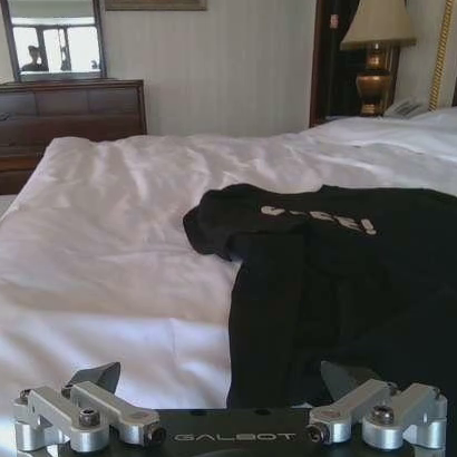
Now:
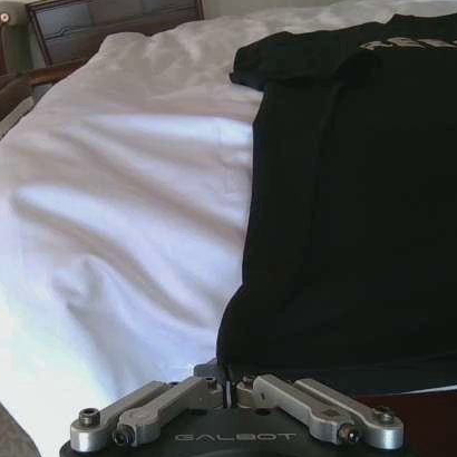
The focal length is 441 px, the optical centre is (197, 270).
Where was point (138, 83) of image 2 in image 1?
[90, 231]
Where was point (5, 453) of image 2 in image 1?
out of view
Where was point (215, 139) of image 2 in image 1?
[172, 345]
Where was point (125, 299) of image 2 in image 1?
out of view
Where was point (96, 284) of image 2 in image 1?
out of view
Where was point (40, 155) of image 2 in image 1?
out of view
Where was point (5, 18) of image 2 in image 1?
out of view
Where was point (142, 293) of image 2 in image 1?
out of view
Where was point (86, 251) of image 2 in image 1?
out of view
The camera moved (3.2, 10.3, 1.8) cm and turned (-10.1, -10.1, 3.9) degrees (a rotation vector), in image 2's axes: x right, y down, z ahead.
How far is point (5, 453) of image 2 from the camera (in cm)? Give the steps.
Match in image 1: out of view, so can't triangulate
Estimated depth ≈ 88.4 cm
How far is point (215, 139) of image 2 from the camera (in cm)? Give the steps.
Match in image 1: (172, 345)
Lens distortion: small
With the camera's turn undone = (172, 345) rotated by (10.1, 10.1, -3.9) degrees = (252, 265)
Parallax in y = 265 - 139 = 126 px
Pixels from centre = 265 - 270 = -5 px
Depth = (focal length · move down - pixels from centre · move ahead) / parallax = (441 · 10.3 - (-5) · 1.8) / 126 = (4542.3 - (-9)) / 126 = 4551.3 / 126 = 36.1 cm
